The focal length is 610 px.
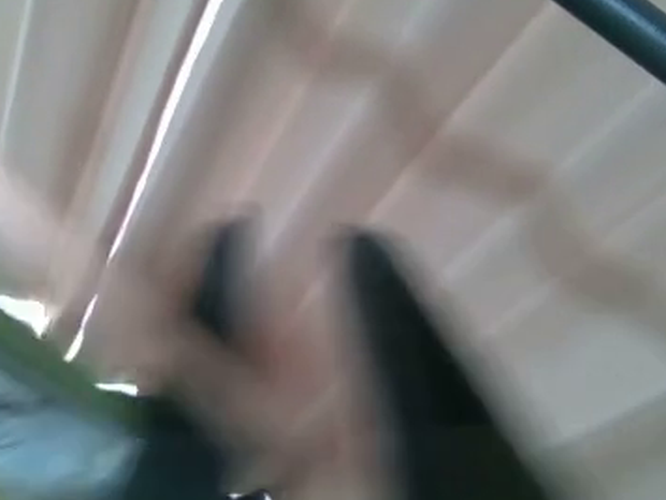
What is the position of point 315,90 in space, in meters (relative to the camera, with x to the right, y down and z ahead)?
(-0.020, -0.168, 0.654)

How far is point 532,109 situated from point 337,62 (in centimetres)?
19.1

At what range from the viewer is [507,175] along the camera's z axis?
2.098ft

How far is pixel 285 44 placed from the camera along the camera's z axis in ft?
2.07

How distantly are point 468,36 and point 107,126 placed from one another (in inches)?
17.24

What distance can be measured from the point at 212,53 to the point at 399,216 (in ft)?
0.91

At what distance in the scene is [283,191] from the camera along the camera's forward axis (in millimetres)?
743

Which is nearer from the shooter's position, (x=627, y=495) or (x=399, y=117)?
(x=399, y=117)

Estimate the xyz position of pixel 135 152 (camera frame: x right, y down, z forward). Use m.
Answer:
(-0.255, -0.126, 0.769)

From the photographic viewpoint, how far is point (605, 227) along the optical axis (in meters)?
0.64

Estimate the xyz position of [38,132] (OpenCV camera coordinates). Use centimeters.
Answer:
(-39.7, -16.0, 78.4)

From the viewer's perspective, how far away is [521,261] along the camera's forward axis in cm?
69.2

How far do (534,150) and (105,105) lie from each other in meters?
0.49

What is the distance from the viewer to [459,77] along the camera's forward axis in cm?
59.4

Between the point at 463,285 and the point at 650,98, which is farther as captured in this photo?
the point at 463,285

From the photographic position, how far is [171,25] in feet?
2.13

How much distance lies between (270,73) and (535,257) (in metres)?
0.34

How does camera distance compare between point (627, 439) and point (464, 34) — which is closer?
point (464, 34)

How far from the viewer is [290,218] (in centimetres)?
76.4

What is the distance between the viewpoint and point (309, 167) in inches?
27.96

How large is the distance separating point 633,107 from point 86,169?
0.64 metres
